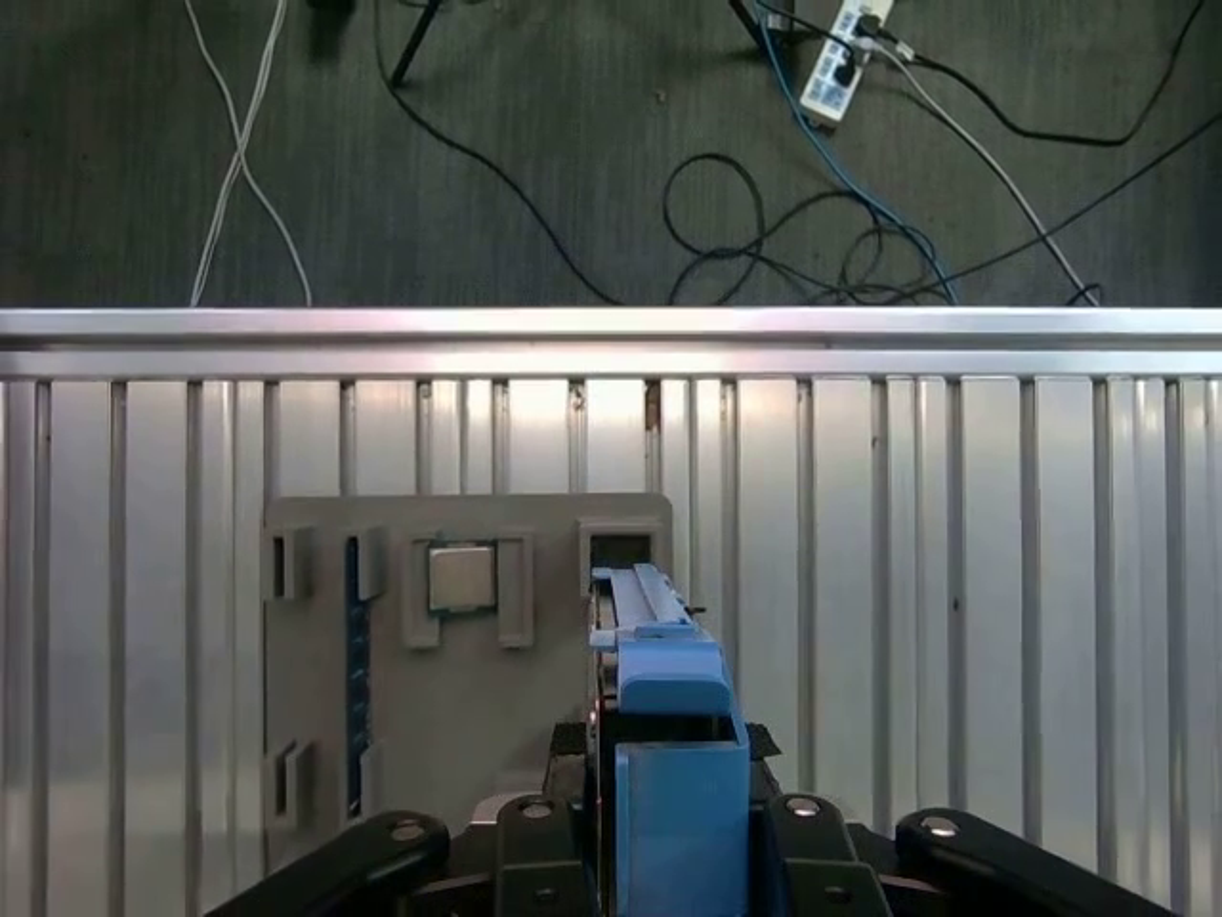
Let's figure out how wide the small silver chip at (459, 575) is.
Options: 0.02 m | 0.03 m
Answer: 0.03 m
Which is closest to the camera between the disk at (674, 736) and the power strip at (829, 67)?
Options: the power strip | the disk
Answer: the disk
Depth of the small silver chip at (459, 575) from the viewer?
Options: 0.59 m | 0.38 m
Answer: 0.38 m
